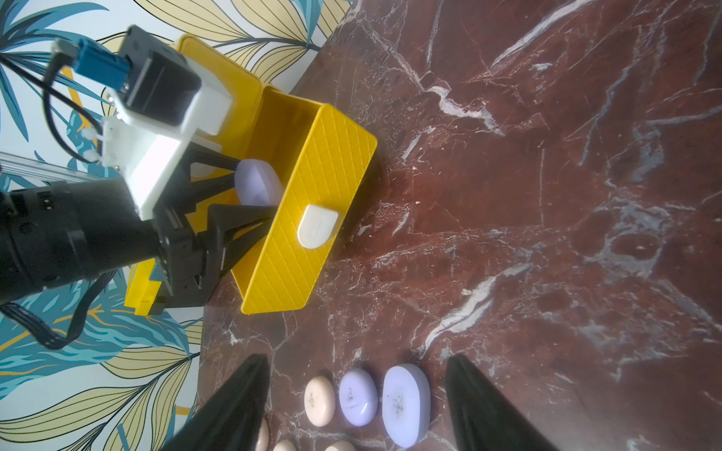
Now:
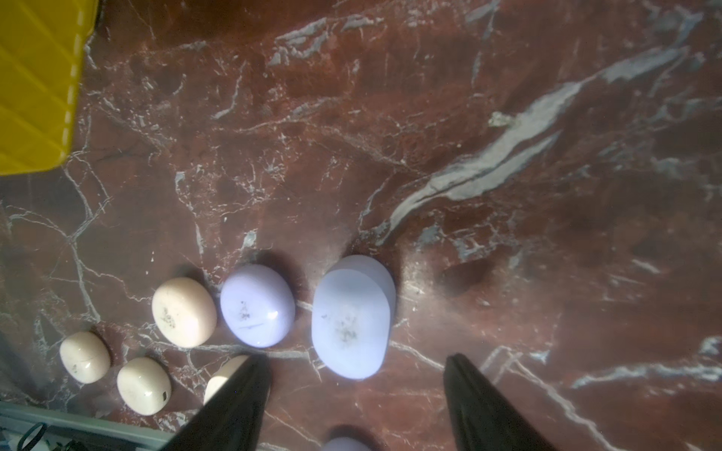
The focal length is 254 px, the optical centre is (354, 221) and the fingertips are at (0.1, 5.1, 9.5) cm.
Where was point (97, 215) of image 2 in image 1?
[289, 337]
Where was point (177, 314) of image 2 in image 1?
[316, 397]
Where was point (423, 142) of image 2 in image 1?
[435, 302]
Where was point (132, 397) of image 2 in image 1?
out of view
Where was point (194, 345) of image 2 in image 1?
[321, 425]
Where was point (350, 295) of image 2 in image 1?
[400, 381]
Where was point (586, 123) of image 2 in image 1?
[503, 294]
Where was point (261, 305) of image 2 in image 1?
[360, 393]
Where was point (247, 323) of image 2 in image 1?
[351, 403]
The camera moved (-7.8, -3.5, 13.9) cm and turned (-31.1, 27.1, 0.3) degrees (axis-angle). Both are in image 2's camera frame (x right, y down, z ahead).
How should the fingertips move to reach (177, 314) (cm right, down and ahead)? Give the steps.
Same point in image 1: (316, 397)
Lens distortion: small, but non-square pixels can throw off triangulation
Estimated depth: about 17.4 cm
Right of the camera: about -12.2 cm
Down from the camera: about 6.0 cm
From the fingertips = (right, down, depth) - fingertips = (-12.2, 6.0, 17.4) - (0.1, 5.1, 9.5) = (-12.3, 0.9, 7.9) cm
Is that point where the fingertips would close? no
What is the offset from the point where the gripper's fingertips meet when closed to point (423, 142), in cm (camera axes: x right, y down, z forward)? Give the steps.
Same point in image 1: (435, 302)
Lens distortion: small
Without the rotation = (435, 302) rotated by (31.1, -27.1, -0.3) degrees = (309, 157)
Parallax in x = 309 - 423 = -114 px
Pixels from centre = 309 - 354 = -45 px
Depth = (focal length * move right - pixels from centre * move ahead) / parallax = (254 * (-7.8) - (-45) * 13.9) / (-114) = (-1981.2 - (-625.5)) / (-114) = -1355.7 / (-114) = 11.9 cm
Right of the camera: about 3.2 cm
Down from the camera: about -3.4 cm
From the fingertips = (right, down, depth) - fingertips = (3.2, -3.4, 11.9) - (0.1, 5.1, 9.5) = (3.1, -8.5, 2.4) cm
Is that point where the fingertips would close? no
